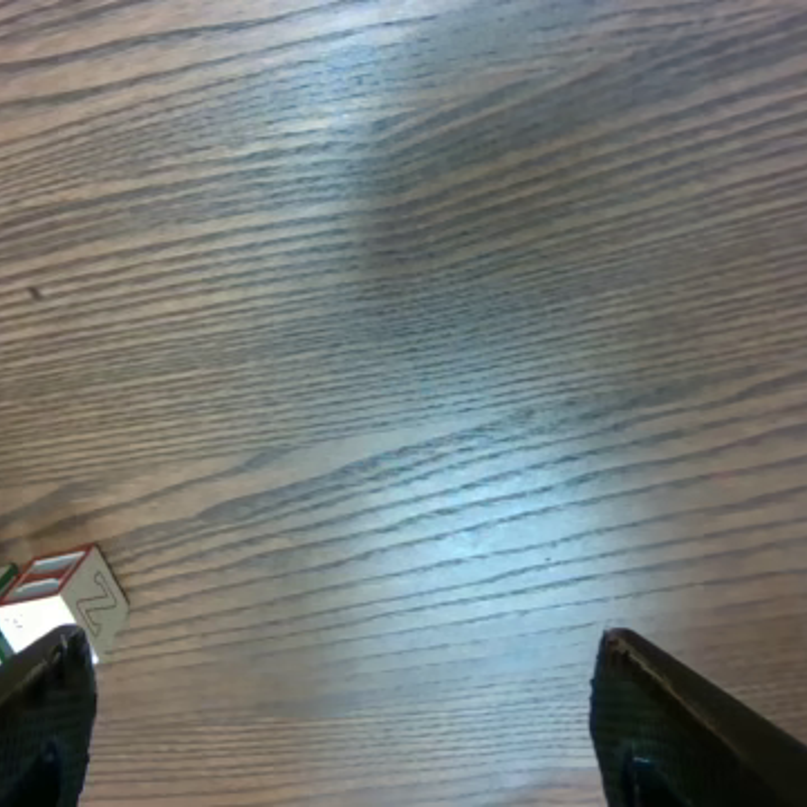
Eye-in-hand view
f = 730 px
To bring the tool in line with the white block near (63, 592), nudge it left.
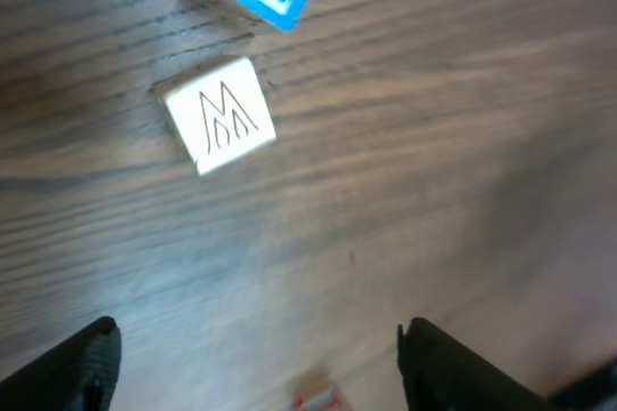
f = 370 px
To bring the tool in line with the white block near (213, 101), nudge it left.
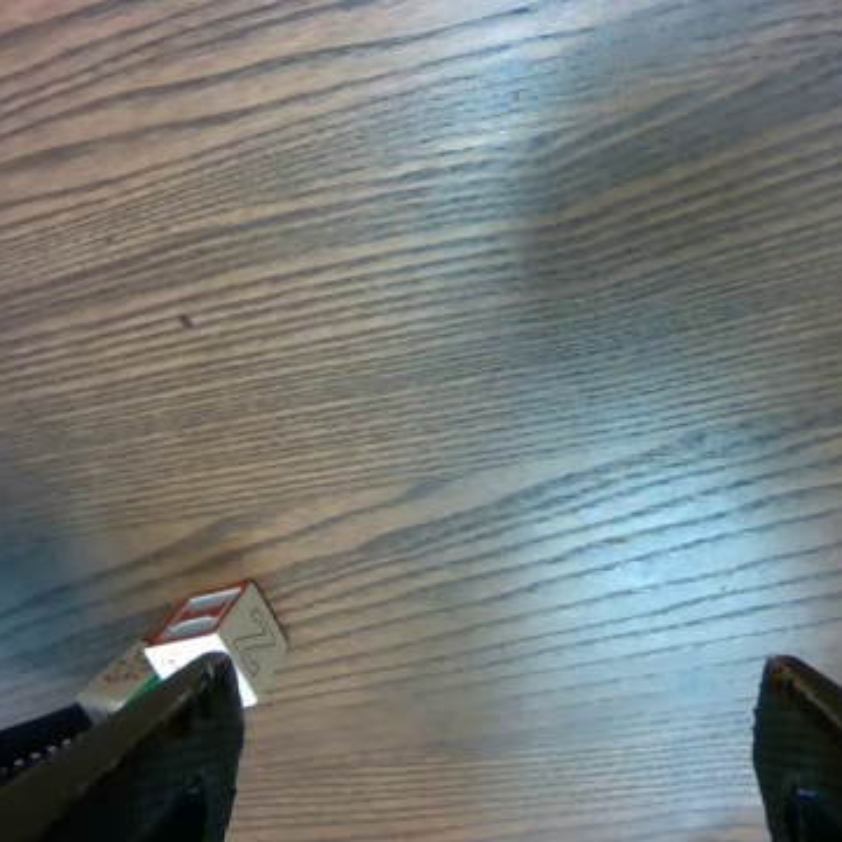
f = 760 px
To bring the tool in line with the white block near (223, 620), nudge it left.
